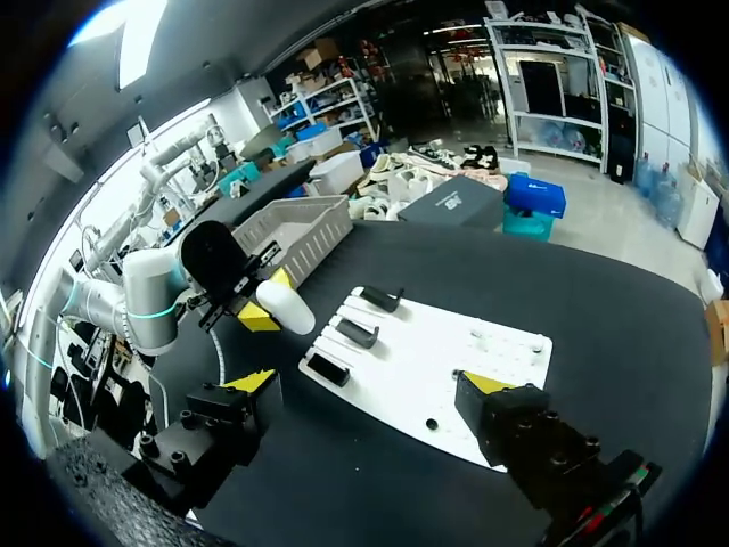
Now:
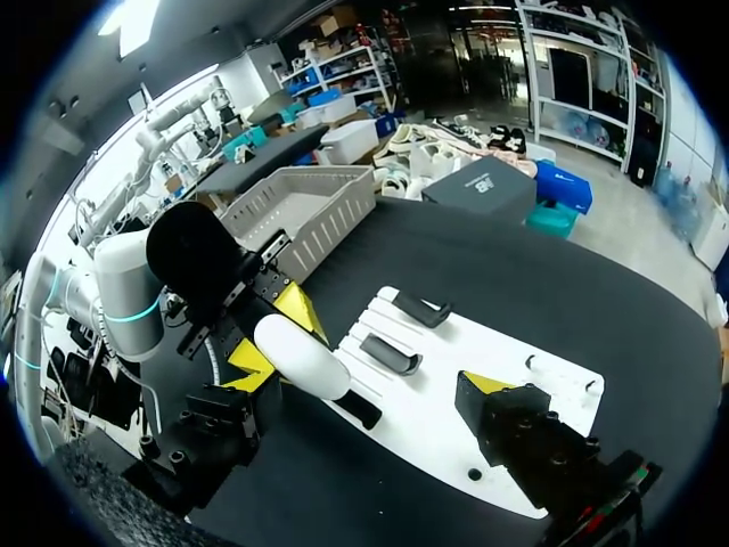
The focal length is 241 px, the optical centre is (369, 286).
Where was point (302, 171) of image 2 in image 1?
[292, 202]
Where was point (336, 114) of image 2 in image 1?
[324, 147]
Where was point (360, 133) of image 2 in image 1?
[345, 165]
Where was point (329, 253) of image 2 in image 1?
[315, 268]
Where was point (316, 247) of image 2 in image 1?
[303, 263]
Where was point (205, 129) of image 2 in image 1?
[201, 164]
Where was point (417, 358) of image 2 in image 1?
[376, 331]
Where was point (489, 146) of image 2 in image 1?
[462, 166]
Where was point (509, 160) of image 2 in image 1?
[479, 177]
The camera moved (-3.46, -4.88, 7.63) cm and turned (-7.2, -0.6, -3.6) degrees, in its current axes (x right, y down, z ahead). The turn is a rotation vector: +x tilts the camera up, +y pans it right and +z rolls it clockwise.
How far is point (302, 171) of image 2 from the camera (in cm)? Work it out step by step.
Match in image 1: (292, 202)
Lens distortion: too large to triangulate
Estimated depth: about 51.7 cm
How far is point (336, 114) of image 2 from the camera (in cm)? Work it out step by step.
Match in image 1: (324, 147)
Lens distortion: too large to triangulate
Estimated depth: about 202.9 cm
